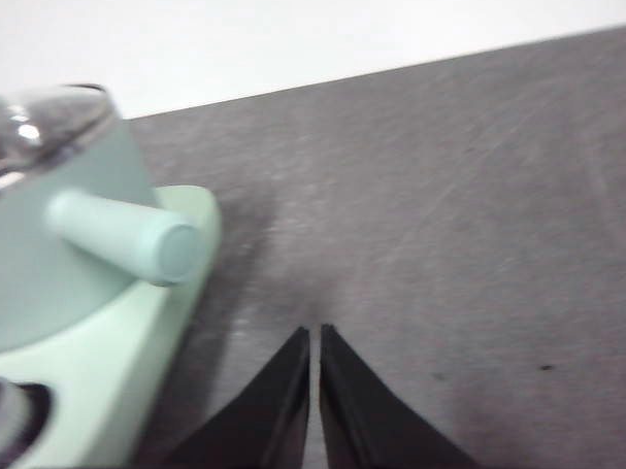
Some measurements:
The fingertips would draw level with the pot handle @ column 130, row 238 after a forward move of 7 centimetres.
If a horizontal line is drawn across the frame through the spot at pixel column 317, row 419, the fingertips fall above it.
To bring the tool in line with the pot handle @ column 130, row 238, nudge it left.
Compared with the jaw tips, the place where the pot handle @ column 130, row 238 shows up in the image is higher.
